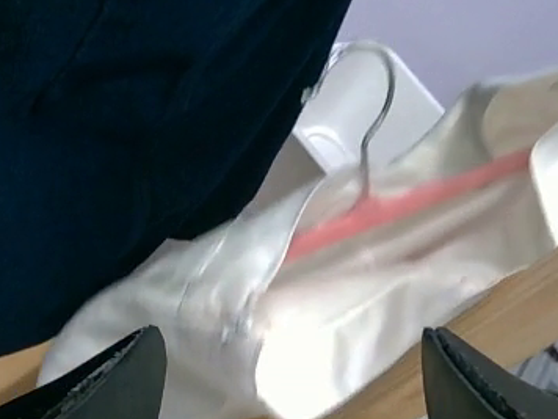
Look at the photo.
the spot at pixel x=544, y=286 further than 13 cm from cam
yes
which one is more distant the spot at pixel x=394, y=214 or the spot at pixel x=552, y=289
Tell me briefly.
It's the spot at pixel x=394, y=214.
depth check: the spot at pixel x=395, y=25 beyond the spot at pixel x=518, y=212?
yes
What depth would a depth sensor at the camera report for the spot at pixel x=516, y=109? Tell me briefly.
Close to 31.0 cm.
What's the camera depth reading for the spot at pixel x=339, y=57? Tell me briefly.
Maybe 79.3 cm.
Distance, the spot at pixel x=394, y=214 to the spot at pixel x=552, y=289? Tell me briefly.
Roughly 9.8 cm in a straight line.
